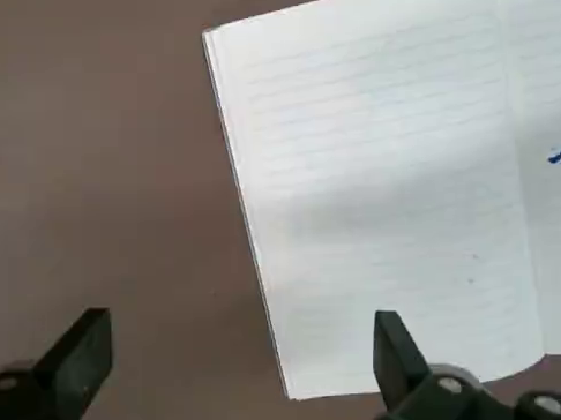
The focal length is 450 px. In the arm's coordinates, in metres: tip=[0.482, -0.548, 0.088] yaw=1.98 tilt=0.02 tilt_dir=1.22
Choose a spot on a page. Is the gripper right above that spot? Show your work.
Page: at (365, 113)
Spot straight below the gripper: (254, 241)
Offset right in the picture ~ 0.056 m
Offset up in the picture ~ 0.069 m
Picture right, in the arm's axes = (cos(yaw), sin(yaw)) = (cos(1.98), sin(1.98)) = (-0.398, 0.917)
Picture up, in the arm's axes = (-sin(yaw), cos(yaw)) = (-0.917, -0.398)
Move = offset right * picture right + offset up * picture up = 0.056 * (-0.398, 0.917) + 0.069 * (-0.917, -0.398) = (-0.086, 0.024) m
New position = tip + move = (0.482, -0.548) + (-0.086, 0.024) = (0.396, -0.524) m
Distance to move = sqrt((-0.086)**2 + 0.024**2) = 0.089 m
Lined up (within 0.02 m)? 0.089 >= 0.02, so no
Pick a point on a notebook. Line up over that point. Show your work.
Notebook: at (432, 129)
Spot straight below the gripper: (254, 241)
Offset right in the picture ~ 0.091 m
Offset up in the picture ~ 0.061 m
Picture right, in the arm's axes = (cos(yaw), sin(yaw)) = (cos(1.98), sin(1.98)) = (-0.398, 0.917)
Picture up, in the arm's axes = (-sin(yaw), cos(yaw)) = (-0.917, -0.398)
Move = offset right * picture right + offset up * picture up = 0.091 * (-0.398, 0.917) + 0.061 * (-0.917, -0.398) = (-0.092, 0.059) m
New position = tip + move = (0.482, -0.548) + (-0.092, 0.059) = (0.390, -0.489) m
Distance to move = sqrt((-0.092)**2 + 0.059**2) = 0.109 m
Lined up already (within 0.02 m)? 0.109 >= 0.02, so no
